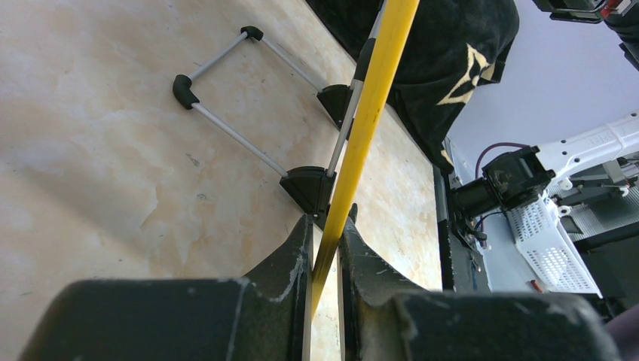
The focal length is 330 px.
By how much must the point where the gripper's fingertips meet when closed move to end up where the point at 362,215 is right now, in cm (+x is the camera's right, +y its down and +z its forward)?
(3.8, 1.7, 18.6)

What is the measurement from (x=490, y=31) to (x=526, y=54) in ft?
0.763

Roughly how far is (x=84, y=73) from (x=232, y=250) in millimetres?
126

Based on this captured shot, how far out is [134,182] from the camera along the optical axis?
16.7cm

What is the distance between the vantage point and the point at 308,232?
4.73 inches

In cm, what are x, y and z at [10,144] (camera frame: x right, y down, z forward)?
(-13.1, -1.5, 13.4)

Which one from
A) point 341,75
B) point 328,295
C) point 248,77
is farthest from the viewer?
point 341,75

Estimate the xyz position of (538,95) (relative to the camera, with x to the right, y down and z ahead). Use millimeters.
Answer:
(505, -200, 763)

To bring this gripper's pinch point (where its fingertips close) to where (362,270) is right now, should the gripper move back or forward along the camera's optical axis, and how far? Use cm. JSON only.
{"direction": "back", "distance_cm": 6.4}

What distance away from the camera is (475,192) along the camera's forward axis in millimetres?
570

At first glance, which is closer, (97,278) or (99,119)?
(97,278)

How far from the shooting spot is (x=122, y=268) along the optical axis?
14.4cm

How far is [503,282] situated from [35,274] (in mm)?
686

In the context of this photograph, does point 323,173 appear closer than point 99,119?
No

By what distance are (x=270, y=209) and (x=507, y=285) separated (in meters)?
0.586

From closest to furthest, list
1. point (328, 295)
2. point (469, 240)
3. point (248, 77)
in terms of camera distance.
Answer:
1. point (328, 295)
2. point (248, 77)
3. point (469, 240)

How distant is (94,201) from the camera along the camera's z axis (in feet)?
0.486

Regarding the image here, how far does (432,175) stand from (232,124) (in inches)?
17.54

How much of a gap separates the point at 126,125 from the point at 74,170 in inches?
1.57

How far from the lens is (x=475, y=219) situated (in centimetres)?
62.8

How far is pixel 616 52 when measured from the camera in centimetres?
68.0

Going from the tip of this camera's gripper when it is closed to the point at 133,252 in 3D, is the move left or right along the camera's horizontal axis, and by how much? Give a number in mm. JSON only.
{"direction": "left", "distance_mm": 89}

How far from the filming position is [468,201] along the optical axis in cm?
57.7

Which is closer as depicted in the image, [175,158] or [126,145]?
[126,145]

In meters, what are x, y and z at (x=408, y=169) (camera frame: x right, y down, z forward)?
(0.131, -0.017, 0.512)

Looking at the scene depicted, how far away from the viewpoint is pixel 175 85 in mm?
215

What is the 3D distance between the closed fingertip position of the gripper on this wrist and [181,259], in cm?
7.9
